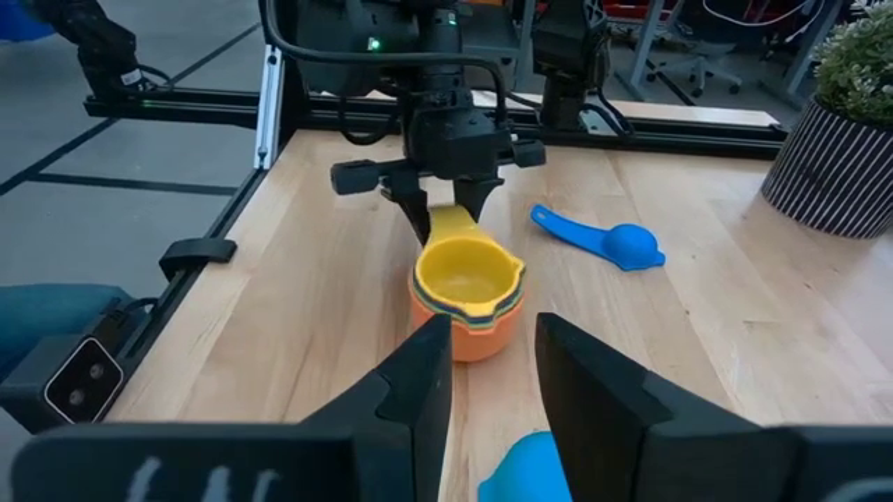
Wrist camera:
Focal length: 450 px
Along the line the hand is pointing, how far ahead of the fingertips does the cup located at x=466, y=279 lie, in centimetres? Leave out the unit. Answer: 22.2
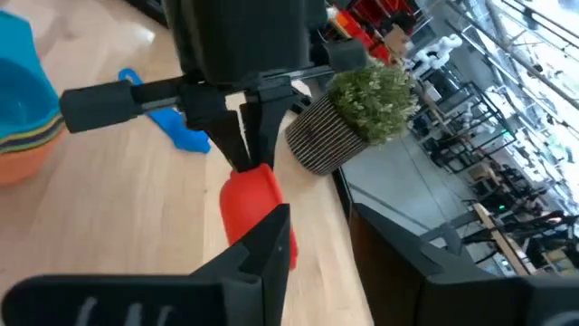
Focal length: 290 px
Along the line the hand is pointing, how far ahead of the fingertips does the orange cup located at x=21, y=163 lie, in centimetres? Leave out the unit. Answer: 8.3
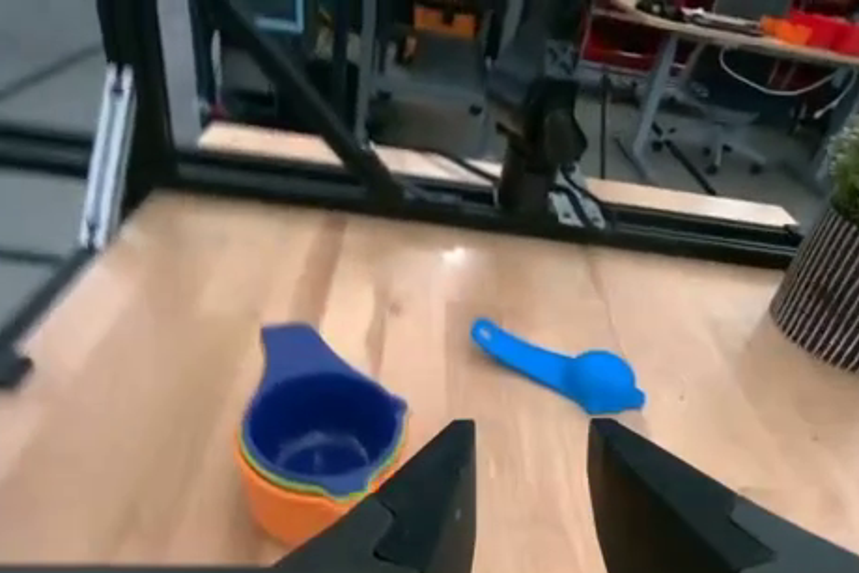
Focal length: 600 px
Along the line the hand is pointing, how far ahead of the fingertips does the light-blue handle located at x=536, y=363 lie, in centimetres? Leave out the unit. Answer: 31.1
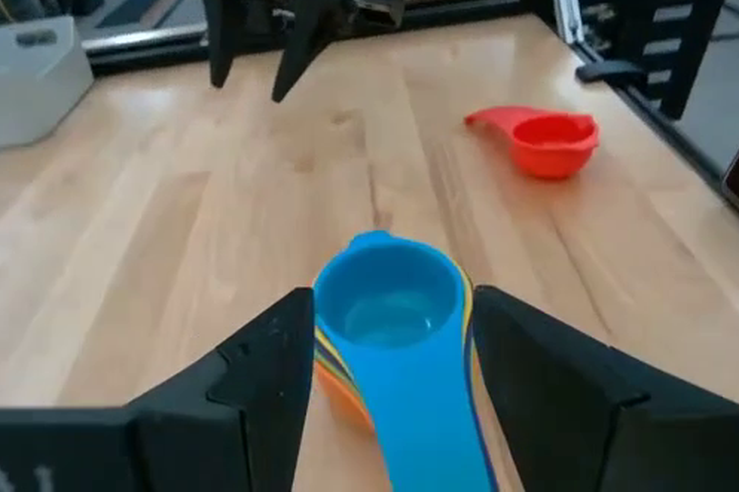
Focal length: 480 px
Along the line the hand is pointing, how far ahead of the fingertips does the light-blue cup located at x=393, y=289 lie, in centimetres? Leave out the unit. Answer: 11.7
